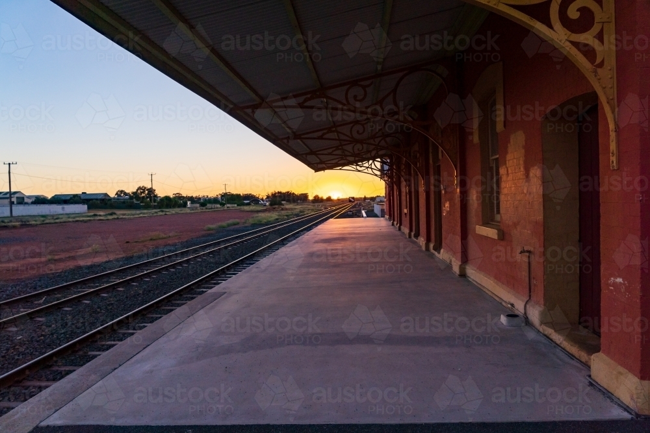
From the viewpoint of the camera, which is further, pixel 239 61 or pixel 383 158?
pixel 383 158

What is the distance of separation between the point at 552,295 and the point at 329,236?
563 inches

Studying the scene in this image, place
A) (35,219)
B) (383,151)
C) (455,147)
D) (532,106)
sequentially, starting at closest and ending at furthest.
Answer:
(532,106), (455,147), (383,151), (35,219)

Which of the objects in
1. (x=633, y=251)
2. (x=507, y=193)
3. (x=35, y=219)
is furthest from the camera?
(x=35, y=219)

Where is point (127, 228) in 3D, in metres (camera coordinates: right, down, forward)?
(-17.45, 1.09, 35.47)

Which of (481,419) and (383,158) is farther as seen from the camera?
(383,158)

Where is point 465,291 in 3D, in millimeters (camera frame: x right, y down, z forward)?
(2472, 1324, 7066)

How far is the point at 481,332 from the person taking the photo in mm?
4988

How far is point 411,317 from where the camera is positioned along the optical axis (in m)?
5.71

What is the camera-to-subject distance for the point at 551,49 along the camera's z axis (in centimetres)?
446

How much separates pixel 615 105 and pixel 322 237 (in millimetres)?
15774

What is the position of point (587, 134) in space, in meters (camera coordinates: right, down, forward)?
(2.88, -0.91, 4.42)

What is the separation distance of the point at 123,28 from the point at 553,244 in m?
5.59

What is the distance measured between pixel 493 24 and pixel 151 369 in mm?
6716

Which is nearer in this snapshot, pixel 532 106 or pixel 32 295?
pixel 532 106

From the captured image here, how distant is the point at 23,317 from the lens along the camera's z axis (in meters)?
7.18

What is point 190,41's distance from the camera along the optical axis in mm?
5383

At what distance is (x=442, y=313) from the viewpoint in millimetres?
5852

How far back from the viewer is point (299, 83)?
26.3 feet

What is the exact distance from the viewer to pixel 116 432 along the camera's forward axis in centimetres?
314

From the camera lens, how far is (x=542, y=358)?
4129mm

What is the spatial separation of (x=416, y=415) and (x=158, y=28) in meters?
5.09

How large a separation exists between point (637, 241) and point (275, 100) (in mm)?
7099
